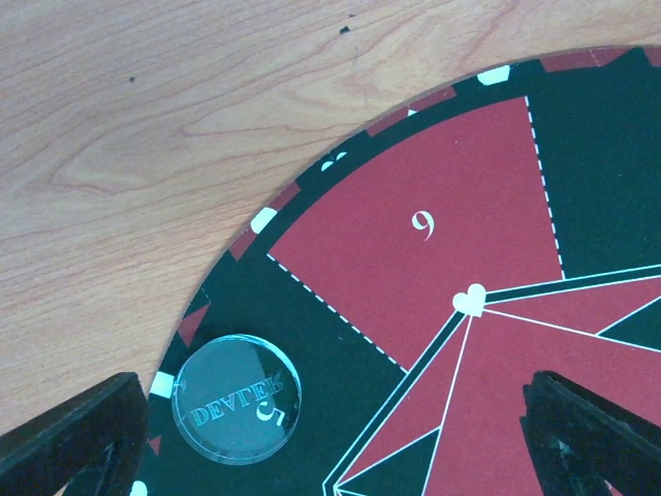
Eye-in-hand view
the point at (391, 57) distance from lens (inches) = 7.5
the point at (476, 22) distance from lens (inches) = 7.4
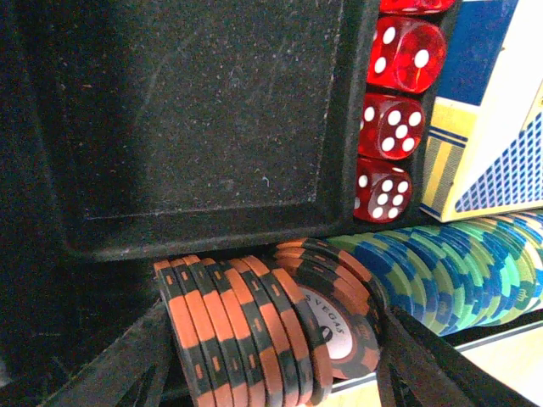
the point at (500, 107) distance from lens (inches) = 3.7
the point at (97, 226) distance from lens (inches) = 3.5
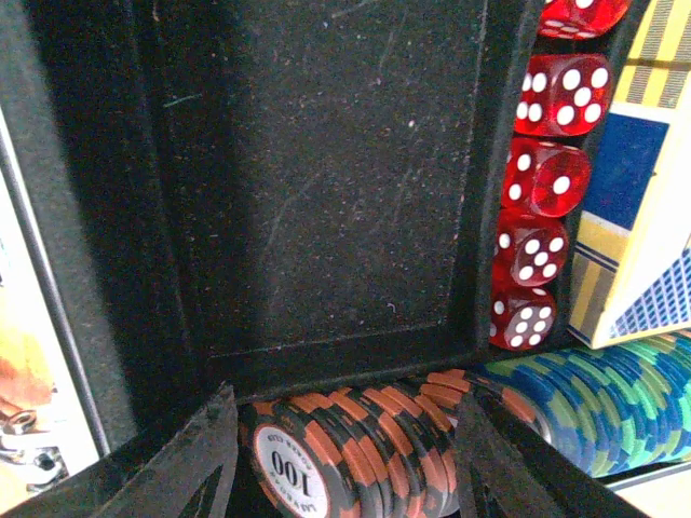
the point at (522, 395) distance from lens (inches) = 4.5
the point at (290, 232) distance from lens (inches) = 4.0
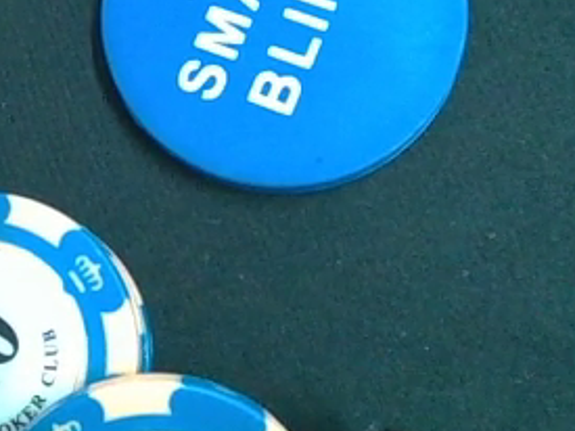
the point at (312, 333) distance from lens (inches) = 4.2
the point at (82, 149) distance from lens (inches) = 4.3
